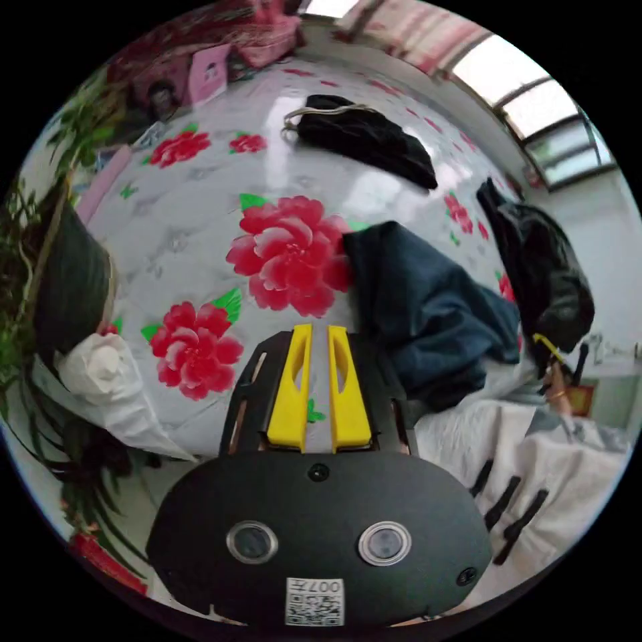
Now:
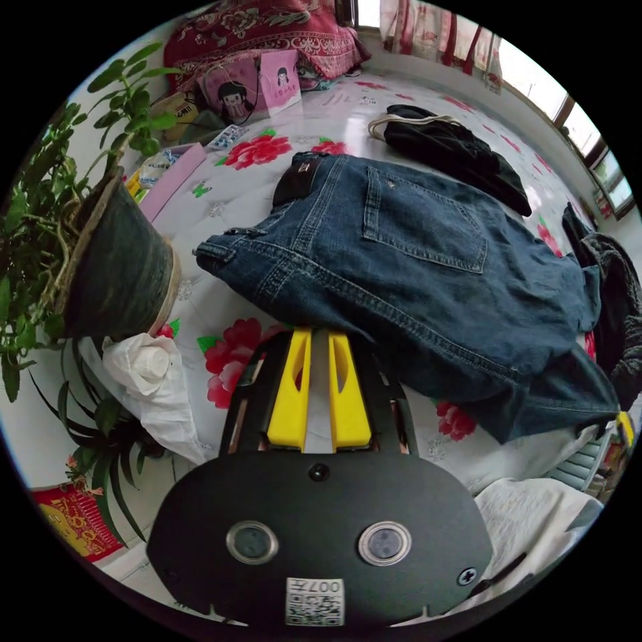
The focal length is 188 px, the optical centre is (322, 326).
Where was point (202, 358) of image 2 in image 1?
[148, 346]
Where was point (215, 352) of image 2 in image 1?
[158, 338]
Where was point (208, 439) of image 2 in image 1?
[167, 418]
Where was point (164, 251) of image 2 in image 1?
[102, 256]
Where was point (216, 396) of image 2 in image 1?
[166, 377]
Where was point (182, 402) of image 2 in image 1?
[138, 391]
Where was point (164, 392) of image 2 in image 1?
[120, 387]
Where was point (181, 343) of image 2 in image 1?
[127, 337]
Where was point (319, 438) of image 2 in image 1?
hidden
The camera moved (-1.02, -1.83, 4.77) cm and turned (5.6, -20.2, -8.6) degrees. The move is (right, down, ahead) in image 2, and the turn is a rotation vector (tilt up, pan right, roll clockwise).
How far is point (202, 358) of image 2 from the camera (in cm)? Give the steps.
Match in image 1: (148, 346)
Lens distortion: too large to triangulate
Depth by eye ≈ 18.2 cm
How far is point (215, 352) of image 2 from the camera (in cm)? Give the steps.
Match in image 1: (158, 338)
Lens distortion: too large to triangulate
Depth by eye ≈ 18.3 cm
